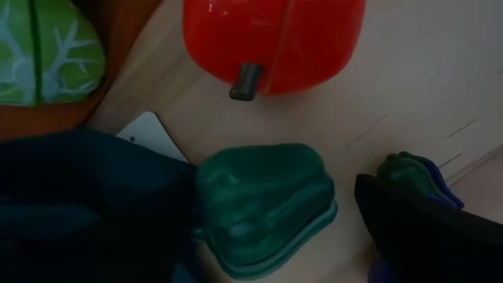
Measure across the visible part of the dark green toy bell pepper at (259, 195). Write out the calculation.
Actual span: about 4.4 cm
Edges: (228, 148), (297, 251)
Span in pixels = sqrt((297 - 228)^2 + (251 - 148)^2) = 124 px
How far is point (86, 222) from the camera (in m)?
0.116
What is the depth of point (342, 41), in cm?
7.5
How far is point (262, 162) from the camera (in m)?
0.088
